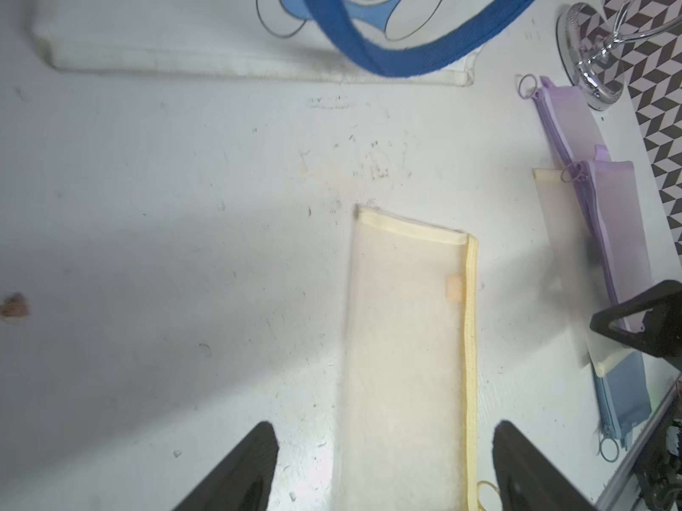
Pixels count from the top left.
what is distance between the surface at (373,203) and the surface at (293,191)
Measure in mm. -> Around 66 mm, point to point.
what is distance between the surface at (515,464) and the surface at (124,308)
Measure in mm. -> Around 183 mm, point to point.
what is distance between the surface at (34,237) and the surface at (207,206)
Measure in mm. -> Around 77 mm, point to point.
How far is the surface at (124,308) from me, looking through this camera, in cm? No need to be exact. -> I'd say 16 cm.
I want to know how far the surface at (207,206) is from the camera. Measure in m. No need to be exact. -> 0.18 m from the camera.
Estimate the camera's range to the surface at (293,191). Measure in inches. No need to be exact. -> Maybe 8 in.
